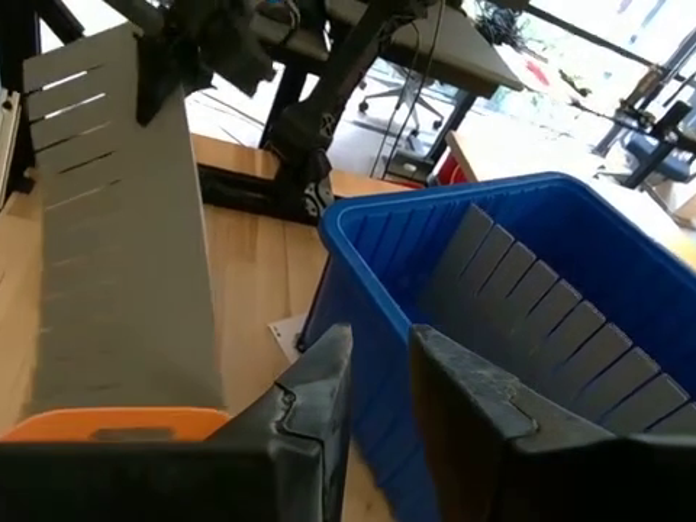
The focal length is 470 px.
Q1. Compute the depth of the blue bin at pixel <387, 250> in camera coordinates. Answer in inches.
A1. 21.6 in.

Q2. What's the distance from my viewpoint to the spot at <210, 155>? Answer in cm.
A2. 78.9 cm.

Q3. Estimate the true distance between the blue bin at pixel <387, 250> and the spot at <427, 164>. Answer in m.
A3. 2.309 m.

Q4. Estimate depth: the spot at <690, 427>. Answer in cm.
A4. 42.7 cm.

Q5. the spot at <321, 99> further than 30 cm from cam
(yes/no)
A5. Yes.

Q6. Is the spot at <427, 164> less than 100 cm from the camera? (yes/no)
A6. No.

